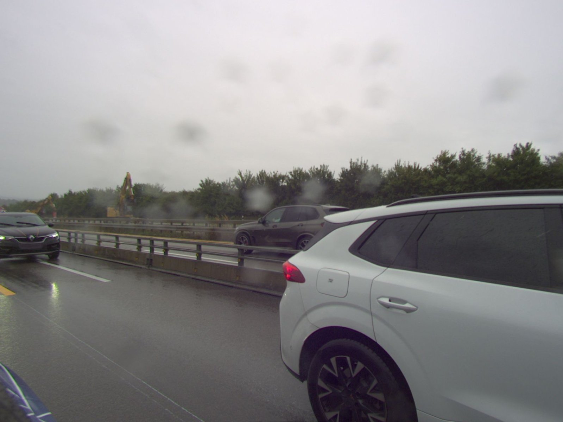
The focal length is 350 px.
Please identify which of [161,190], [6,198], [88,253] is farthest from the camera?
[161,190]

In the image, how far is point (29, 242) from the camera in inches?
459

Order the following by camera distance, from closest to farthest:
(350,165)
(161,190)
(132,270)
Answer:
(132,270) → (350,165) → (161,190)

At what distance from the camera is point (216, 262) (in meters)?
10.8

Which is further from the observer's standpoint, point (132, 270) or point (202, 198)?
point (202, 198)

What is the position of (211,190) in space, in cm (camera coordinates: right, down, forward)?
(-1272, -360, 6439)

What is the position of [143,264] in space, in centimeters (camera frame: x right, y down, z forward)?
(-383, 143, 989)

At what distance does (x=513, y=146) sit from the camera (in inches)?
1282

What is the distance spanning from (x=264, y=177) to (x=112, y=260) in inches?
1771

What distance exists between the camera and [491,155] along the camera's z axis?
35.5 m

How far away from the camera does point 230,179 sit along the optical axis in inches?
2477

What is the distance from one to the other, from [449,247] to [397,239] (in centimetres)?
33

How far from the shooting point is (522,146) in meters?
32.2

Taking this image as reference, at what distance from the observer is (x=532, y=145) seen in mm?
31815

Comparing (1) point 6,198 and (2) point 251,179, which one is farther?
(1) point 6,198

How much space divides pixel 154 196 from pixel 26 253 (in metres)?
67.7

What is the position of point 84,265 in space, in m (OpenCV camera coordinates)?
(-5.88, 1.58, 10.74)

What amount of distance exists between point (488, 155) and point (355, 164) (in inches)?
596

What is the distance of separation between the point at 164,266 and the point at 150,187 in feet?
239

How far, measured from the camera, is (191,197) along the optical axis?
2695 inches

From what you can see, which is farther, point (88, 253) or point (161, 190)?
point (161, 190)

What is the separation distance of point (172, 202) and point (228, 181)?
15003 millimetres

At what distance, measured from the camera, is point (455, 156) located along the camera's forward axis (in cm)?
3682
